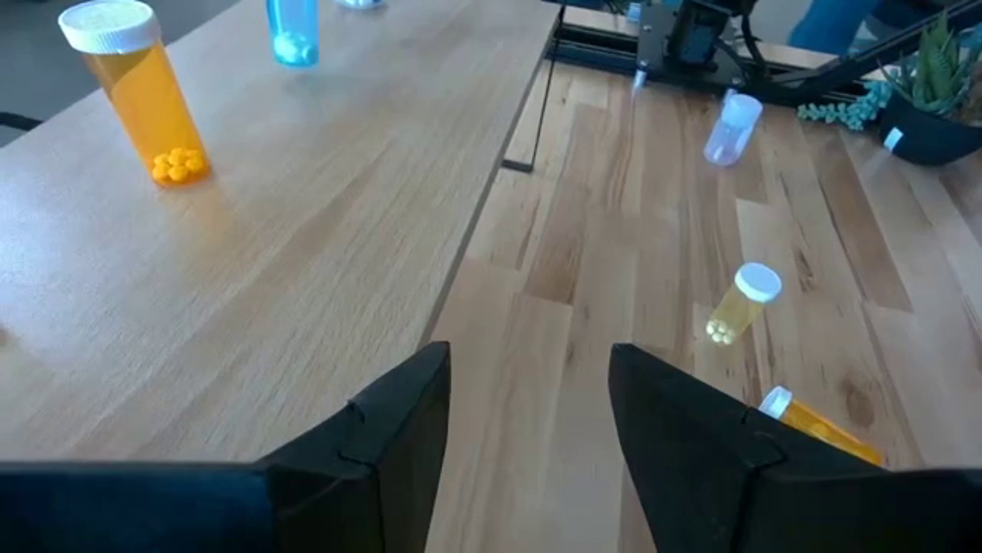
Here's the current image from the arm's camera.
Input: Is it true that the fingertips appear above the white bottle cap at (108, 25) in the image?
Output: No.
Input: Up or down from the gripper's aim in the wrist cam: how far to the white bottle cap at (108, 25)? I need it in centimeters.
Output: Up: 7.8 cm.
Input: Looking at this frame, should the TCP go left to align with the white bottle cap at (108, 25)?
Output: Yes.
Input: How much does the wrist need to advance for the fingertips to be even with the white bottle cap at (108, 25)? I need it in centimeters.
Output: 7.6 cm.
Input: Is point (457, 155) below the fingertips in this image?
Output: No.
